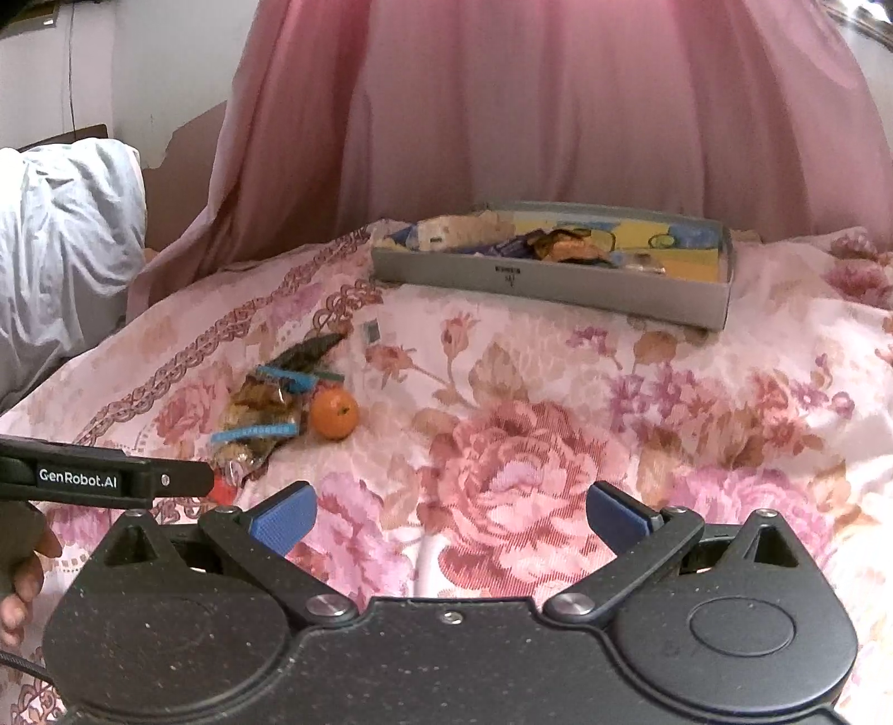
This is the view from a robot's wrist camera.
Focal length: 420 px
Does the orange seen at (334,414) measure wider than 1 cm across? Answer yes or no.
Yes.
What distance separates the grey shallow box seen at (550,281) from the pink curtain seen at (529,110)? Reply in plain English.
Looks like 40.6 cm.
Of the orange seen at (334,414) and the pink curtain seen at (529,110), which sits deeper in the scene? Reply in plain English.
My answer is the pink curtain.
